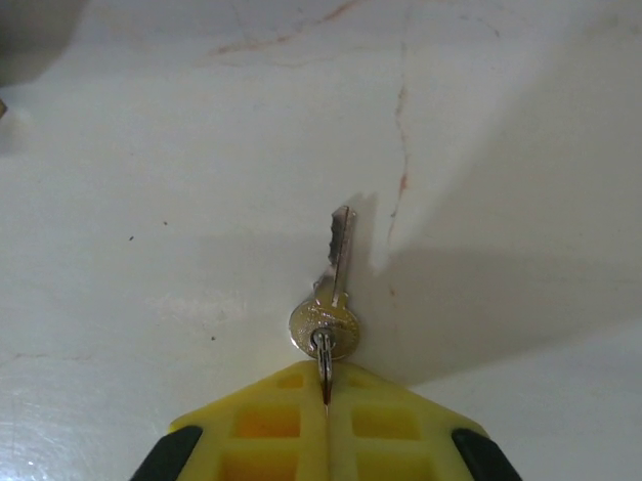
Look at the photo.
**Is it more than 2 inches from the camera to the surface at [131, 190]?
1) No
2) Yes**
2) Yes

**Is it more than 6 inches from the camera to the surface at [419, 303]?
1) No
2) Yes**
1) No

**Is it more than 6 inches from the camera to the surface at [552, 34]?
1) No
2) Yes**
1) No

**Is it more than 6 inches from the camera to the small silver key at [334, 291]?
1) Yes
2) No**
2) No

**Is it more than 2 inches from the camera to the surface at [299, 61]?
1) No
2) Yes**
2) Yes

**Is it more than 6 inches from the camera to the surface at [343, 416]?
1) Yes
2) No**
2) No

